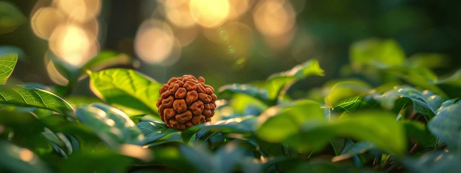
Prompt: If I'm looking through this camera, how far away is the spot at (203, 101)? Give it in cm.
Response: Approximately 12.2 centimeters

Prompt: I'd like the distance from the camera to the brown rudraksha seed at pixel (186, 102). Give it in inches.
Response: Approximately 4.8 inches

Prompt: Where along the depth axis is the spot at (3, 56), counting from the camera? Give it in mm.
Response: Approximately 97 millimeters

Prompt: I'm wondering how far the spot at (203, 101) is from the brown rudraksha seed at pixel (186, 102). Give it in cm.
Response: Approximately 0.6 centimeters

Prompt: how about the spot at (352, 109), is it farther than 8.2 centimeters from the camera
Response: Yes

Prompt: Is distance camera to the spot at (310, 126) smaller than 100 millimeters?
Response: Yes

